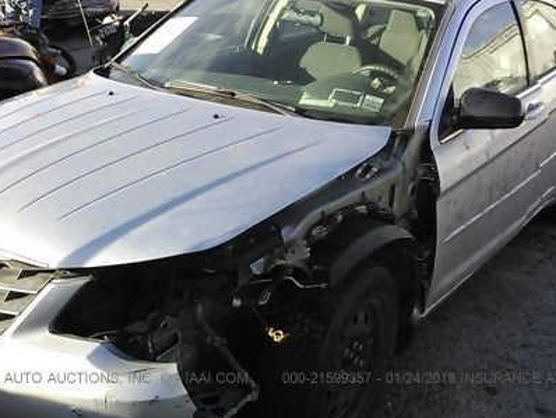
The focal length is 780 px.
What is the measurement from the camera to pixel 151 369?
2.18 m

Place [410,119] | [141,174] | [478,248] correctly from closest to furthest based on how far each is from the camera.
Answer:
[141,174] < [410,119] < [478,248]

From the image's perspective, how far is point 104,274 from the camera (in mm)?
2290

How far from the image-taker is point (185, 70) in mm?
3717

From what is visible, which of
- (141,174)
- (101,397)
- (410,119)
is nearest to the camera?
(101,397)

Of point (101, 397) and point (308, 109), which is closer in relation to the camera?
point (101, 397)

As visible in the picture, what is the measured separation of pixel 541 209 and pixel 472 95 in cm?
169

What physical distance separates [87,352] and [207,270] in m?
0.44

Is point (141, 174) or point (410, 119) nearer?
point (141, 174)

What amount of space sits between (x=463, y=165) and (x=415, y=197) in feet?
1.05

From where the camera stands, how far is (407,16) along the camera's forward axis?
3.58 meters

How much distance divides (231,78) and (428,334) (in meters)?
1.58

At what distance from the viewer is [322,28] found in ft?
12.1

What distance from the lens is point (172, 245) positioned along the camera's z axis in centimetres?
231

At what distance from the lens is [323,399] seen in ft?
8.65

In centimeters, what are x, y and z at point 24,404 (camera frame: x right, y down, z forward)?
(-73, 56, 222)

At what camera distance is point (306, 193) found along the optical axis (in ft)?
8.70

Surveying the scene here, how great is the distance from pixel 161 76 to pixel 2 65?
5.93ft

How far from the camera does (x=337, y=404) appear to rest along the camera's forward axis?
2.78 metres

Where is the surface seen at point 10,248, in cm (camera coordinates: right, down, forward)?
(-79, 12, 230)

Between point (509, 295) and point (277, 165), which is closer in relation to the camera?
point (277, 165)

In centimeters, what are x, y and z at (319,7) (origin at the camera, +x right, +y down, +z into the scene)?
(20, -97, 376)

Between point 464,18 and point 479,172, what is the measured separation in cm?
70
